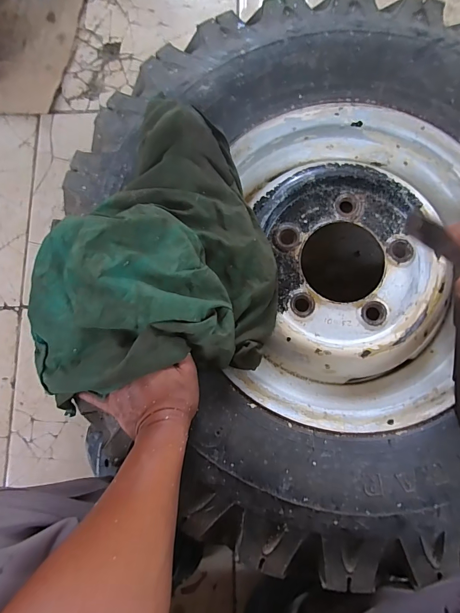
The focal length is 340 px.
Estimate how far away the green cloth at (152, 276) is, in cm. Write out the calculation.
Edge pixels: (154, 100), (152, 373)
Real size: about 32.2 cm
Size in pixels = sqrt((154 - 152)^2 + (373 - 100)^2) = 273 px
Distance from the camera = focal length * real size / size in pixels = 340 * 32.2 / 273 = 40.1 cm
